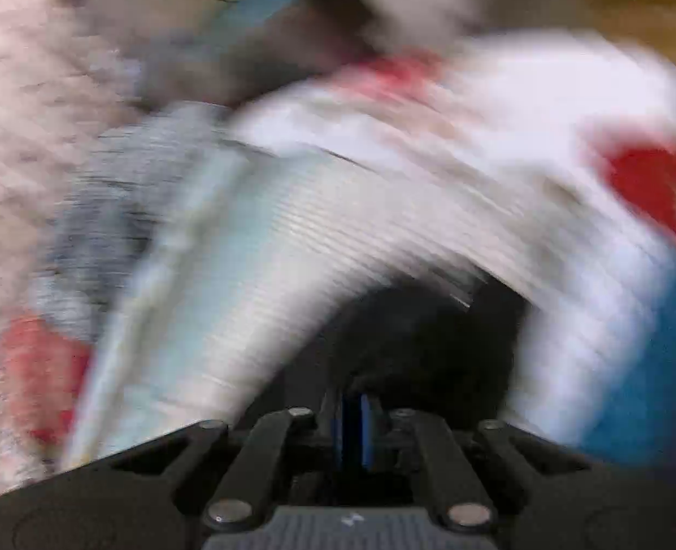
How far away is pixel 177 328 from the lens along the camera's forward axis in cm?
46.2

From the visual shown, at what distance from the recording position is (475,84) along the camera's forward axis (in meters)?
0.331

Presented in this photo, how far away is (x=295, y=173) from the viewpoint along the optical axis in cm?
42.0

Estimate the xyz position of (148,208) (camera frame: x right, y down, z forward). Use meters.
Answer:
(-0.369, -0.134, 0.727)

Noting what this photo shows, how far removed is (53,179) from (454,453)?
1488mm

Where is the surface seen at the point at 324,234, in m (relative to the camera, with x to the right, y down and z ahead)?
(-0.011, -0.033, 0.333)

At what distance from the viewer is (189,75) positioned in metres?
0.734

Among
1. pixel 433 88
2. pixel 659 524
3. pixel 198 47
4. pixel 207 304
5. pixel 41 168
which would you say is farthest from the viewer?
pixel 41 168

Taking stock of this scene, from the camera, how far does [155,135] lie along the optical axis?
0.717 m

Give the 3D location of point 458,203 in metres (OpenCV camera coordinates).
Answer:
(0.080, -0.048, 0.261)

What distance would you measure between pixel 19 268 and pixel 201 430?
4.835ft

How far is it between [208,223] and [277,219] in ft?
0.627

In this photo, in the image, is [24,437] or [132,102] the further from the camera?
[132,102]

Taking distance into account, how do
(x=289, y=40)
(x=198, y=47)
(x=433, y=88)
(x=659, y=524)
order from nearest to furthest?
(x=659, y=524) → (x=433, y=88) → (x=289, y=40) → (x=198, y=47)

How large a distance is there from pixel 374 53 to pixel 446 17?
0.115 m

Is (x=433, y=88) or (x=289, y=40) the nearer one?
(x=433, y=88)

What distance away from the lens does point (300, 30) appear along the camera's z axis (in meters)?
0.489

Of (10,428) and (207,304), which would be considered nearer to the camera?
(207,304)

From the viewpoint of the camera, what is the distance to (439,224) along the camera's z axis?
262 mm

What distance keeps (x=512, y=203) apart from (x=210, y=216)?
1.391 ft

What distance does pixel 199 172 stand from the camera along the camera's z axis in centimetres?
66.8

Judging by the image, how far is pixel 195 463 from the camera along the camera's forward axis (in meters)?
0.069

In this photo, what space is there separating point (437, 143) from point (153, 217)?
0.613 meters
